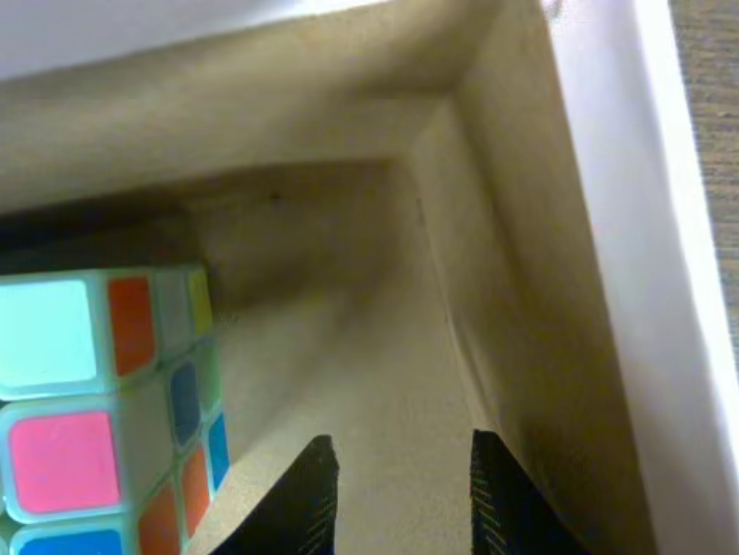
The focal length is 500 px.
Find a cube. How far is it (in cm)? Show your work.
Position in the image: (64, 323)
Edge pixels: (62, 273), (72, 394)
Apparent span = sqrt((72 - 62)**2 + (394 - 273)**2) = 121 px
True span ~ 1.8 cm
Distance = focal length * true span / apparent span = 500 * 1.8 / 121 = 7.4 cm
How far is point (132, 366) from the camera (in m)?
0.081
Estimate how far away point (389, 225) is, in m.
0.133
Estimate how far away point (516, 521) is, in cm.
6.3
